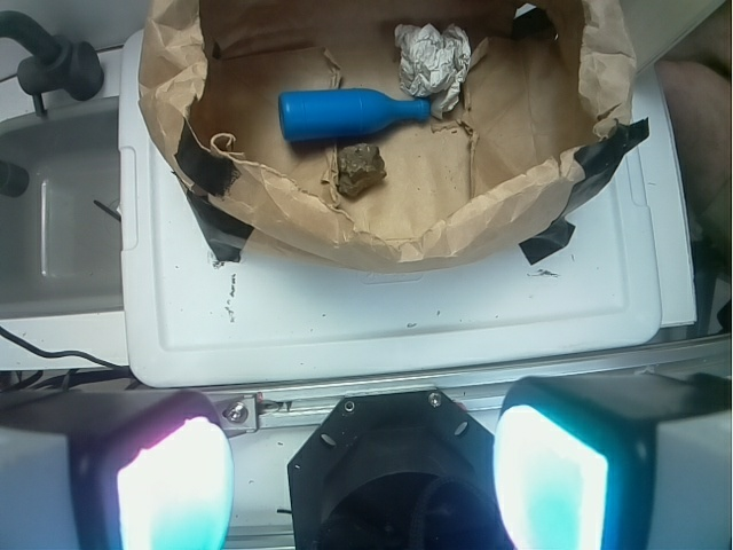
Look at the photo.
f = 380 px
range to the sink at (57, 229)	30.8 cm.
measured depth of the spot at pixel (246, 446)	28.2 cm.
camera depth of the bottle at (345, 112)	25.9 cm.
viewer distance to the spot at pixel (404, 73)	27.8 cm.
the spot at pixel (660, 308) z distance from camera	27.6 cm.
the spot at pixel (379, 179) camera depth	28.0 cm.
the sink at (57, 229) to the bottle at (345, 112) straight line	26.2 cm.
